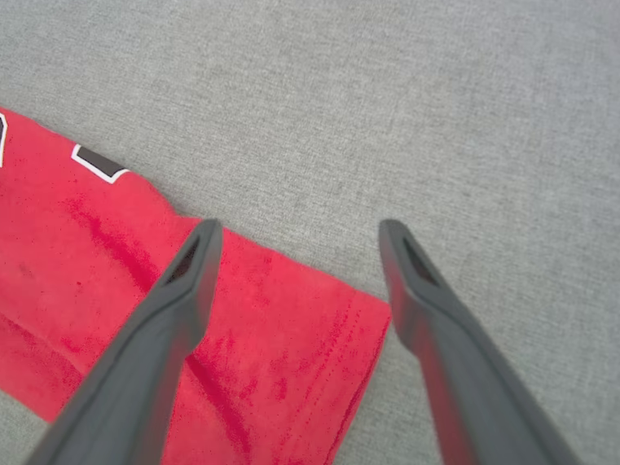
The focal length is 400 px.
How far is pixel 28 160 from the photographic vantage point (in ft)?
0.693

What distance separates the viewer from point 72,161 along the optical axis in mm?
206

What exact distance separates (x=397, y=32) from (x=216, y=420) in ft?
0.735

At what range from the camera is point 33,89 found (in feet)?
0.772

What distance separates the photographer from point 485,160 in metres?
0.202

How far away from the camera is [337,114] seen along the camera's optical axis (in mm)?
213

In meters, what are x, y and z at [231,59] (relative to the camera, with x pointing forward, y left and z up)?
(0.229, 0.047, 0.104)

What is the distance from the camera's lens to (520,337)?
181mm

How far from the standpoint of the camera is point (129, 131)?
220 mm

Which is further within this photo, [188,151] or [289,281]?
[188,151]

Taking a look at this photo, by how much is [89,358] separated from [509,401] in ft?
0.592

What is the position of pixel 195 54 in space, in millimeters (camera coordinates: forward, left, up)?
(232, 70, 109)

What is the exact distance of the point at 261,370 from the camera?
0.579ft

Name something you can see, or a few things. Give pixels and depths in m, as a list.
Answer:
- garment (43, 245): 0.195 m

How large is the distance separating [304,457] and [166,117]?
185 mm

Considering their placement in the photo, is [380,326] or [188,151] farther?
[188,151]

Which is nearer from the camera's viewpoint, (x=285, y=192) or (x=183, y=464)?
(x=183, y=464)

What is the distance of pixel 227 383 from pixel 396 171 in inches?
5.05
